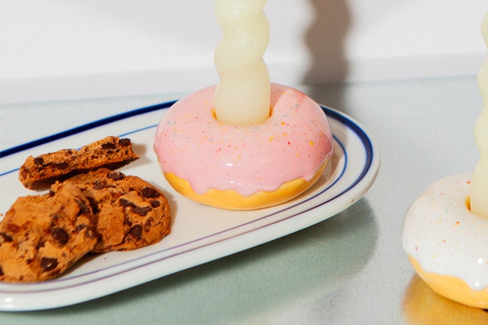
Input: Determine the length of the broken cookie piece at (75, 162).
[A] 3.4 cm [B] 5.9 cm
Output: B
